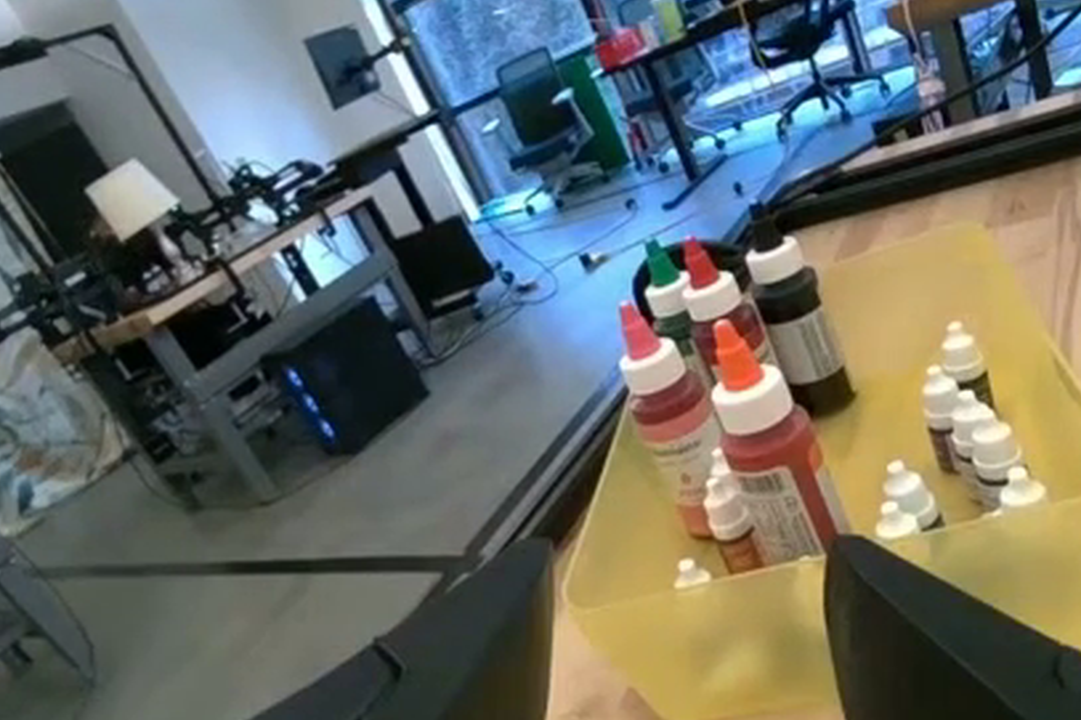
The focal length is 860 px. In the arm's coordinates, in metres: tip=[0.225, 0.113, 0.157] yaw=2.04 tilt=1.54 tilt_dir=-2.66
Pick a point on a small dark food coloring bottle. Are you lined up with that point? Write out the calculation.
Small dark food coloring bottle: pixel (784, 280)
Where the gripper would land if lowered straight down: below the image
Gap right in the image: about 0.054 m
Gap up in the image: about 0.338 m
Image right, in the arm's axes = (cos(yaw), sin(yaw)) = (cos(2.04), sin(2.04)) = (-0.452, 0.892)
Image up, in the arm's axes = (-sin(yaw), cos(yaw)) = (-0.892, -0.452)
Move = gap right * image right + gap up * image up = 0.054 * (-0.452, 0.892) + 0.338 * (-0.892, -0.452) = (-0.326, -0.105) m
Goal = tip + move = (0.225, 0.113) + (-0.326, -0.105) = (-0.101, 0.008) m
Length of the move = sqrt((-0.326)^2 + (-0.105)^2) = 0.342 m
Lined up (within 0.02 m)? 0.342 >= 0.02, so no
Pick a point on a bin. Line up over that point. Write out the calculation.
Bin: pixel (713, 646)
Where the gripper would land if lowered straight down: below the image
Gap right in the image: about -0.027 m
Gap up in the image: about 0.148 m
Image right, in the arm's axes = (cos(yaw), sin(yaw)) = (cos(2.04), sin(2.04)) = (-0.452, 0.892)
Image up, in the arm's axes = (-sin(yaw), cos(yaw)) = (-0.892, -0.452)
Move = gap right * image right + gap up * image up = -0.027 * (-0.452, 0.892) + 0.148 * (-0.892, -0.452) = (-0.120, -0.091) m
Goal = tip + move = (0.225, 0.113) + (-0.120, -0.091) = (0.105, 0.022) m
Length of the move = sqrt((-0.120)^2 + (-0.091)^2) = 0.151 m
Lined up already (within 0.02 m)? 0.151 >= 0.02, so no
